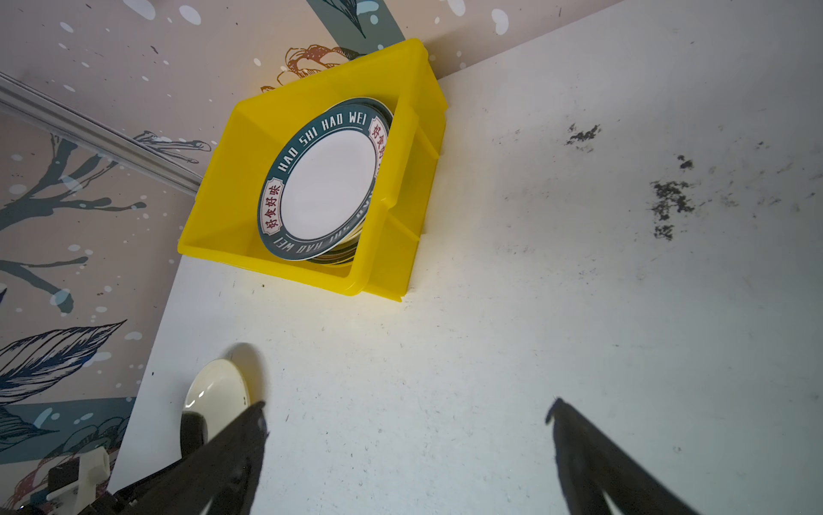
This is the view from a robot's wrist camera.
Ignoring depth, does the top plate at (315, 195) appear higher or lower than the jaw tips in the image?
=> higher
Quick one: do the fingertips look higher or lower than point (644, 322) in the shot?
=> lower
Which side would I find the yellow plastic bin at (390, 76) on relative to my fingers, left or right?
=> left
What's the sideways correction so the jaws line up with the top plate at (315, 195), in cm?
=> left by 10.4 centimeters
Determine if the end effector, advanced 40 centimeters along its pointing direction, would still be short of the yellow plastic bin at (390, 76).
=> no
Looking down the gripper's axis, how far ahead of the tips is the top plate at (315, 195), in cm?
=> 25.9 centimeters
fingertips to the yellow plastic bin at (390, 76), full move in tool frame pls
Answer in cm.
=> left by 1.8 centimeters / up by 10.7 centimeters / forward by 31.0 centimeters
